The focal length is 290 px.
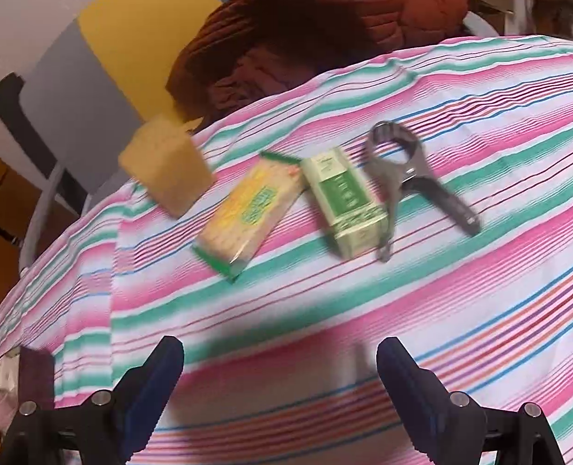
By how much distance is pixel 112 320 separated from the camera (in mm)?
217

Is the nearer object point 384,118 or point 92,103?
point 384,118

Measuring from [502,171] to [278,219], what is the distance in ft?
0.587

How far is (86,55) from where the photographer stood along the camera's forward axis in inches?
21.93

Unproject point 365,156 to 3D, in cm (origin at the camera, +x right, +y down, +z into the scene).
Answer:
(6.4, -6.2, 22.0)

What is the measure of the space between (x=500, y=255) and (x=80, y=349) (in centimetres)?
37.6

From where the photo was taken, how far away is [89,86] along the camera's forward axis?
24.62 inches

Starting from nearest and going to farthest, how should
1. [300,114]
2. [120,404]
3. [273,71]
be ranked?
[120,404] → [300,114] → [273,71]

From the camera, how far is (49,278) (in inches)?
13.44

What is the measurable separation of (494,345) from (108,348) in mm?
318

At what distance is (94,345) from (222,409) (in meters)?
0.169

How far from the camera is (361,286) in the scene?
0.558 feet

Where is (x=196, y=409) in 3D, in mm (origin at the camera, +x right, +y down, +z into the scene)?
(-61, 118, 159)

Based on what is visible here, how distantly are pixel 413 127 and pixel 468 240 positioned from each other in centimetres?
11.2

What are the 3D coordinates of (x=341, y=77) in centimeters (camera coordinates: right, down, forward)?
(6.2, -17.5, 28.3)

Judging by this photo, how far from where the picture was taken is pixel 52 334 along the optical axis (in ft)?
0.883

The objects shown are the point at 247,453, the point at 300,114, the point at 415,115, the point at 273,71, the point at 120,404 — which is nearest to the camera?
the point at 120,404

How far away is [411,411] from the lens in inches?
2.74

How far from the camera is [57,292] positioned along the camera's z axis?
0.307 m

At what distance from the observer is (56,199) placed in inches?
44.78

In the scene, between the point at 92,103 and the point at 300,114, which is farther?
the point at 92,103

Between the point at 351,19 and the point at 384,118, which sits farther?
the point at 351,19

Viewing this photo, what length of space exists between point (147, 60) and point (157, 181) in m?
0.665
